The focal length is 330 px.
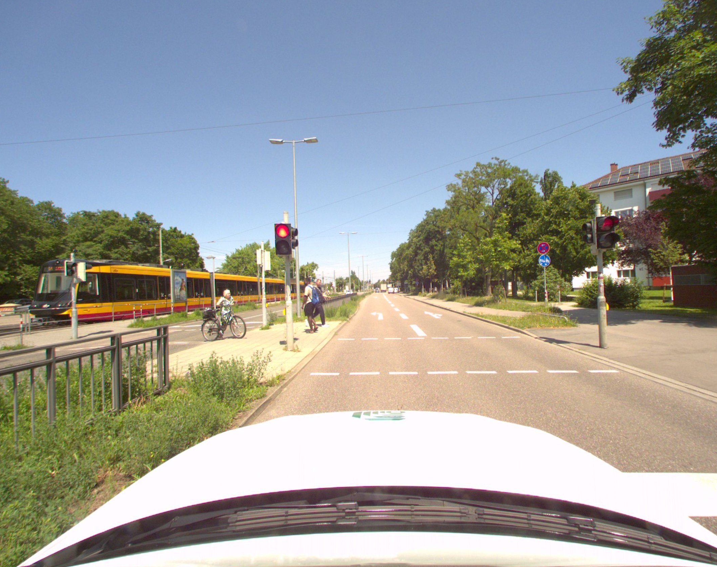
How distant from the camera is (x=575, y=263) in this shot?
26.9 m

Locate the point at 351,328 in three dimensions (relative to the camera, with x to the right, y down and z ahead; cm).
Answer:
(-22, 170, 1245)

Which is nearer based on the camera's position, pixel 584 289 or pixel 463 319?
pixel 463 319

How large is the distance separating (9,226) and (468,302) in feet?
257

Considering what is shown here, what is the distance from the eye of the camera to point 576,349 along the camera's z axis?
295 inches

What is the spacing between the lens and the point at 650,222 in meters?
27.0

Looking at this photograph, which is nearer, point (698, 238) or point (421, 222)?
point (698, 238)

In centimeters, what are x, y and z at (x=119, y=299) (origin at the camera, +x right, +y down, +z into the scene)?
(-1338, 89, 1910)

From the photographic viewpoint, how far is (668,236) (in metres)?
13.4

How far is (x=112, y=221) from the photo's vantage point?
56.0 m

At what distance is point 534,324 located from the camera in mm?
10672

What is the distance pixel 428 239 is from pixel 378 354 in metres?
57.6

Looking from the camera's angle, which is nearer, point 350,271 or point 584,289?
point 584,289

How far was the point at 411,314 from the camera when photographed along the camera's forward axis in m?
18.7

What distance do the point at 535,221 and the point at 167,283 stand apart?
33.8m

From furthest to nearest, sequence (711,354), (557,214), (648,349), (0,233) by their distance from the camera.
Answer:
(0,233) > (557,214) > (648,349) > (711,354)

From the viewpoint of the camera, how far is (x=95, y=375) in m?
4.09

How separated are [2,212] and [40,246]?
7.22 metres

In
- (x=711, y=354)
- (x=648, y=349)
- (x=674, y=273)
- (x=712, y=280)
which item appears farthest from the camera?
(x=674, y=273)

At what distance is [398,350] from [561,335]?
5091 mm

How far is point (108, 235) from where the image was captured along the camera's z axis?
51459mm

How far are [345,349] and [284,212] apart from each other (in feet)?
12.0

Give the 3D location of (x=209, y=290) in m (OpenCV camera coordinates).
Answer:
(-12.85, 0.64, 29.18)
